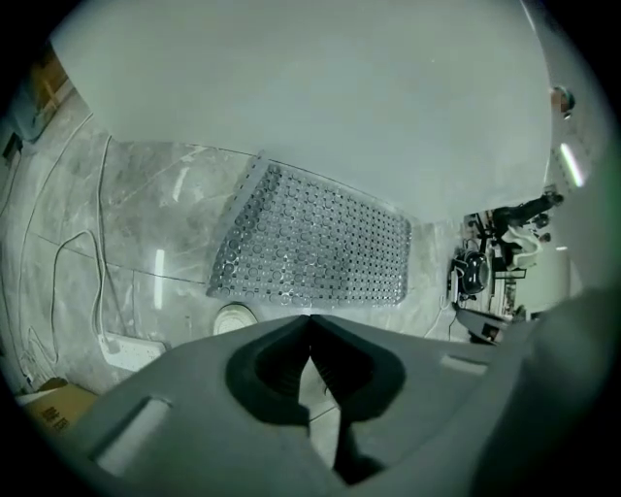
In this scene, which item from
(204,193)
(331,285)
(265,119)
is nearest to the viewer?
(265,119)

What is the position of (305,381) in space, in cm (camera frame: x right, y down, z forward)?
(-1.6, 41.6, 34.9)

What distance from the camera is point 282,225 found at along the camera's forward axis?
1.186 feet

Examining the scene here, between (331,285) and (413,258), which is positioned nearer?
(331,285)

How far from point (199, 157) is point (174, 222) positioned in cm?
18.2

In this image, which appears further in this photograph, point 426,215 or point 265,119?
point 426,215

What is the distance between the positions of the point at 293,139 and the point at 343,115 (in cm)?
12.4

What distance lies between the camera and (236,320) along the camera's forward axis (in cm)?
26.3

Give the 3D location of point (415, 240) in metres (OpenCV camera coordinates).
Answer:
(0.493, -0.024, 0.603)

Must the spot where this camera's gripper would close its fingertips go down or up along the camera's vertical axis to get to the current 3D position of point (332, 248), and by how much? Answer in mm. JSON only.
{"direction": "up", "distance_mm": 43}

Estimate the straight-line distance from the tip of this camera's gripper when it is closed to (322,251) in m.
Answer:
0.289

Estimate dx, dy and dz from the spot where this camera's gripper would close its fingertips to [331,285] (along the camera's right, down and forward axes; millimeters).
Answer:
(50, 59, 286)

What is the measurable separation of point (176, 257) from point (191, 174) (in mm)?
209

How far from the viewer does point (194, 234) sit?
284 millimetres

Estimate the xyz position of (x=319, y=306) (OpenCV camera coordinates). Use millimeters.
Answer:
(25, 165, 378)

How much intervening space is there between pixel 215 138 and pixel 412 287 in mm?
877

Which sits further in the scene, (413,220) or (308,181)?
(413,220)

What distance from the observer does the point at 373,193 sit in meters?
0.490

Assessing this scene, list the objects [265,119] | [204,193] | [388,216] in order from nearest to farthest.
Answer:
1. [265,119]
2. [204,193]
3. [388,216]

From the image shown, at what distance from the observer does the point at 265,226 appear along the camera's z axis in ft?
1.132

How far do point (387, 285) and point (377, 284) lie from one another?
0.053 metres

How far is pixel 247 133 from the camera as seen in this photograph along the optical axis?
0.280 meters

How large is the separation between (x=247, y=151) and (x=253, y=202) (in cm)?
14.8

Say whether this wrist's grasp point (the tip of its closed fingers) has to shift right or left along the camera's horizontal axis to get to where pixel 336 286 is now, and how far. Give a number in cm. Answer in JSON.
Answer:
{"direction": "right", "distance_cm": 6.4}

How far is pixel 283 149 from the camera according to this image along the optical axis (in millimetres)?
331

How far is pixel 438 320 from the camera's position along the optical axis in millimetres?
666

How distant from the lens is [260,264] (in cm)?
33.1
